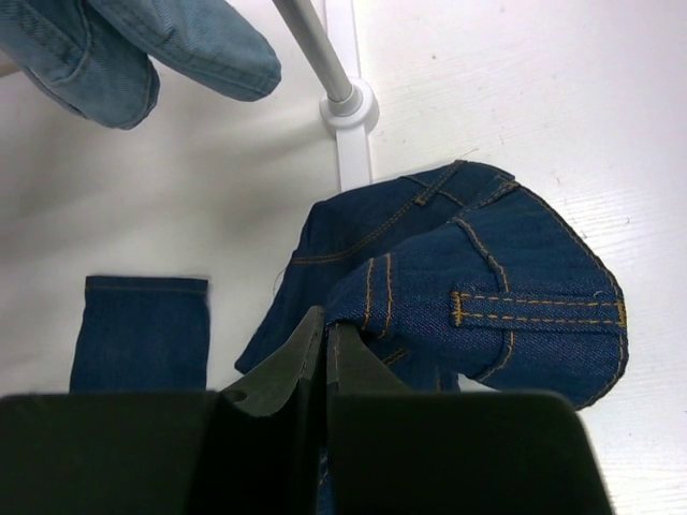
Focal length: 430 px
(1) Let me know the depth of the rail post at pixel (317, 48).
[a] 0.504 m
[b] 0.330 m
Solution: b
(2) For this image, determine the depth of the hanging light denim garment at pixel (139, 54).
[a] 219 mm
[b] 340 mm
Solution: a
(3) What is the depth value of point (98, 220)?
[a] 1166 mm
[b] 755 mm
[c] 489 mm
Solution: c
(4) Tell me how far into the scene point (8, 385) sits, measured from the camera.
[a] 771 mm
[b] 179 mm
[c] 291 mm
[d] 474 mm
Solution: d
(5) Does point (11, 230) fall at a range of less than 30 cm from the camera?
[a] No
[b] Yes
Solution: a
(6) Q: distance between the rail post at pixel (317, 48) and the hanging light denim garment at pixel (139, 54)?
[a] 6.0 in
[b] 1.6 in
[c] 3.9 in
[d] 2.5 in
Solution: a
